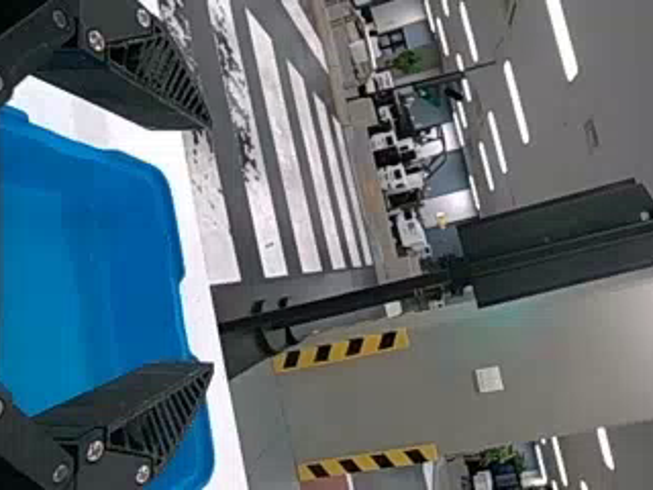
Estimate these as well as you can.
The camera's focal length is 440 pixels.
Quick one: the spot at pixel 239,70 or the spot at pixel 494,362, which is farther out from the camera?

As for the spot at pixel 494,362 and the spot at pixel 239,70, the farther away is the spot at pixel 239,70.

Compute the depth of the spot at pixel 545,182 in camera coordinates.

The spot at pixel 545,182 is at a depth of 5.74 m.

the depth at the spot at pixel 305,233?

Along the camera's viewing axis, the spot at pixel 305,233 is 3.78 m out.

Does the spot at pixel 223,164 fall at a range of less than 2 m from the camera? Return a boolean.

false

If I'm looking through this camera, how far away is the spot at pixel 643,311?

From where the picture was taken, the spot at pixel 643,311 is about 2.06 m away.

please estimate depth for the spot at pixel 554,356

From where the picture was taken, the spot at pixel 554,356 is about 2.17 m away.

